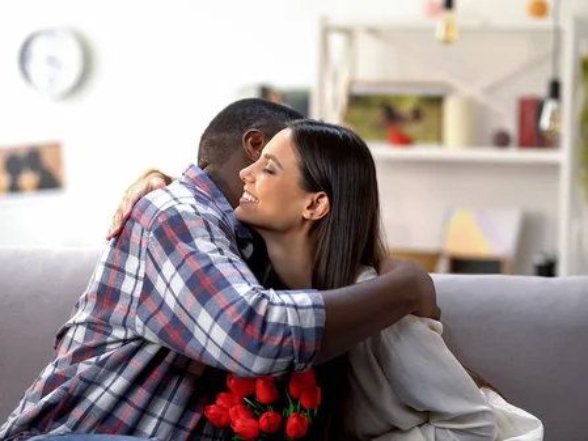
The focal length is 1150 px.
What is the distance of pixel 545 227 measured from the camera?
4.79 meters

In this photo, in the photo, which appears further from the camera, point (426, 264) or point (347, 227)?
point (426, 264)

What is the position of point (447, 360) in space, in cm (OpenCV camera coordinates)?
(24, 22, 178)

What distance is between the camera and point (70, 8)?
5081 mm

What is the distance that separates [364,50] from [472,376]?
3.03m

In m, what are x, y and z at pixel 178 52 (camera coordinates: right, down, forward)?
(-0.50, -0.73, 5.02)

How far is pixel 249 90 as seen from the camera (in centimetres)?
485

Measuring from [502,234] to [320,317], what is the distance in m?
3.22

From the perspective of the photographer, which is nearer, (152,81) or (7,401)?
(7,401)

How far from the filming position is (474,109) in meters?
4.72

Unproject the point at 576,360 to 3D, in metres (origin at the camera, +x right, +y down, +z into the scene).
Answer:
(0.54, 0.27, 2.17)

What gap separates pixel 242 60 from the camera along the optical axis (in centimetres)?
497

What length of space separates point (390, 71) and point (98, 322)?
10.4 feet

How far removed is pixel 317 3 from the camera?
491 cm

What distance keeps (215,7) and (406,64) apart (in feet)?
2.86

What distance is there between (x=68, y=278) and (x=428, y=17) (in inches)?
109

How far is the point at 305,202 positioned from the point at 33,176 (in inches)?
141

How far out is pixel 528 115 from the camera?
4.64 metres

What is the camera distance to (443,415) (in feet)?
5.90

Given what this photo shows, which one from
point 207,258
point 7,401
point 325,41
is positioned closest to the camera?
point 207,258

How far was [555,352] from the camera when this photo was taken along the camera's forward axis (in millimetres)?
2171

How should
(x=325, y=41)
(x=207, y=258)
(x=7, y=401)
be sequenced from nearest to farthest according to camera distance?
(x=207, y=258) → (x=7, y=401) → (x=325, y=41)
